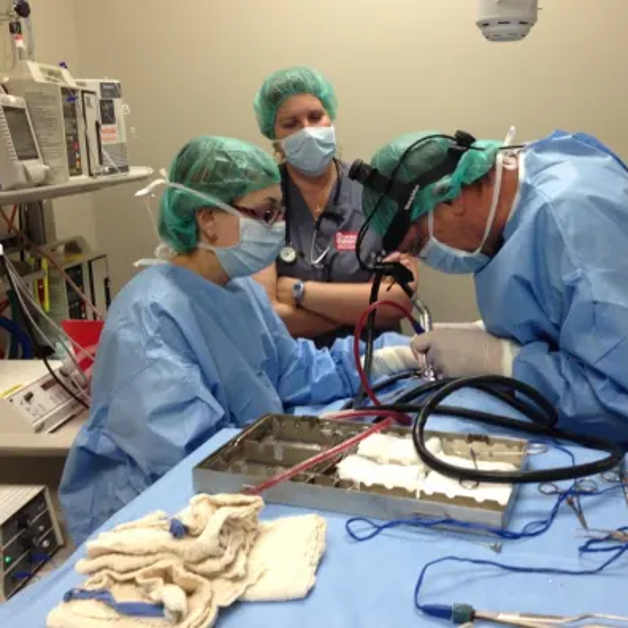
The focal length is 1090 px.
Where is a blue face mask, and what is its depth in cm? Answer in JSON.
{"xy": [460, 256], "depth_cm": 177.3}
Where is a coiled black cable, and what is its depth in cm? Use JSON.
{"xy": [522, 405], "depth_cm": 161.5}
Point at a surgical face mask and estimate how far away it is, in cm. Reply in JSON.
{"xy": [237, 254], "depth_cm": 181.3}
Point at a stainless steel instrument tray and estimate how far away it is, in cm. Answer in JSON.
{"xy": [335, 492], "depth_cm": 135.3}
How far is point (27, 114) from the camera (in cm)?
203.5
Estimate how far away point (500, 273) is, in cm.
167.7
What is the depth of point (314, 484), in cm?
136.5
